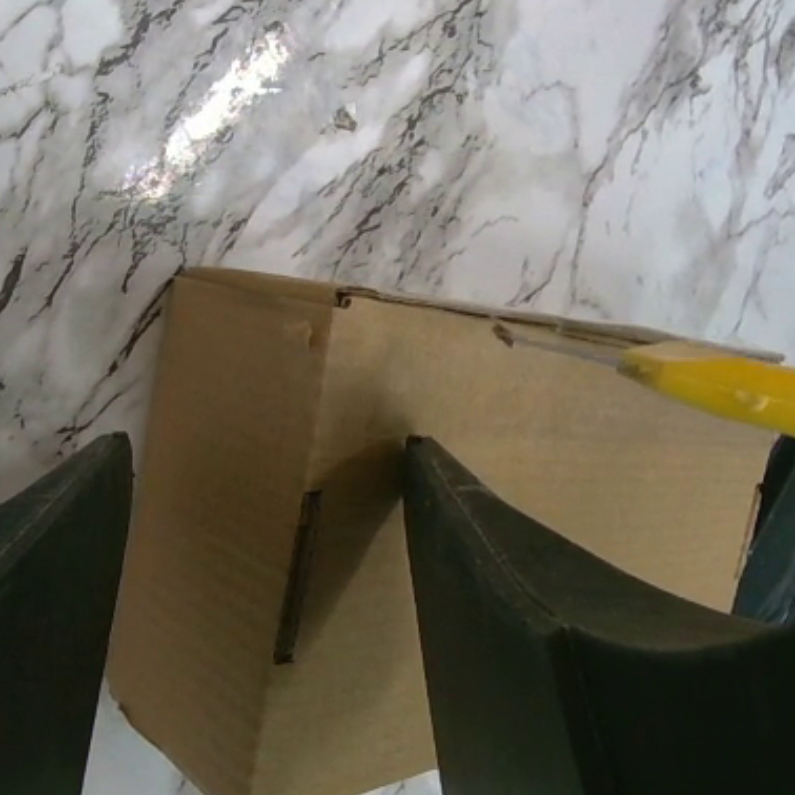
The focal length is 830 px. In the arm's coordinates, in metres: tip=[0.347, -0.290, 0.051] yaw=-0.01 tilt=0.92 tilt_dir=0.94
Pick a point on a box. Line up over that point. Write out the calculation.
Box: pixel (266, 665)
Where the gripper would land: (262, 454)
Gap right in the image ≈ -0.010 m
Gap up in the image ≈ -0.030 m
Image right, in the arm's axes = (cos(yaw), sin(yaw)) = (cos(-0.01), sin(-0.01)) = (1.000, -0.010)
Image up, in the arm's axes = (-sin(yaw), cos(yaw)) = (0.010, 1.000)
Move = gap right × image right + gap up × image up = -0.010 × (1.000, -0.010) + (-0.030) × (0.010, 1.000) = (-0.010, -0.030) m
Goal = tip + move = (0.347, -0.290) + (-0.010, -0.030) = (0.337, -0.320) m
Length of the move = √((-0.010)² + (-0.030)²) = 0.032 m
Lined up before moving (within 0.02 m)? 0.032 ≥ 0.02, so no
